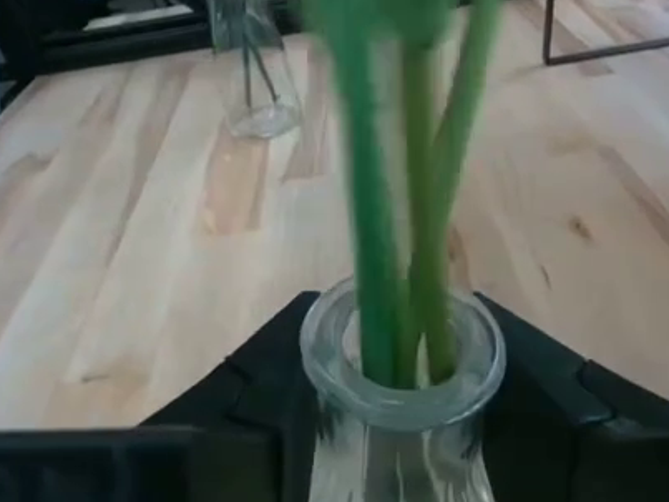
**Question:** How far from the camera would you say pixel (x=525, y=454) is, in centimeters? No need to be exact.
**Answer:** Somewhere near 7 centimeters.

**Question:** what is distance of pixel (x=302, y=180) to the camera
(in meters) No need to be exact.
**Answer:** 0.35 meters or so.

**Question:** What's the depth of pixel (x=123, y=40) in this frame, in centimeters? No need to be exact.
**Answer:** Somewhere near 58 centimeters.

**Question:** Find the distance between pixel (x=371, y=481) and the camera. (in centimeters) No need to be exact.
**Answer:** The camera is 9 centimeters from pixel (x=371, y=481).

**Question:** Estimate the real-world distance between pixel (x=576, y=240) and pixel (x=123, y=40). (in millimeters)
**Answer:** Straight line: 513 millimeters.

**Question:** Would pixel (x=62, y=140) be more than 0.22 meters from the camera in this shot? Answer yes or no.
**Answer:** yes

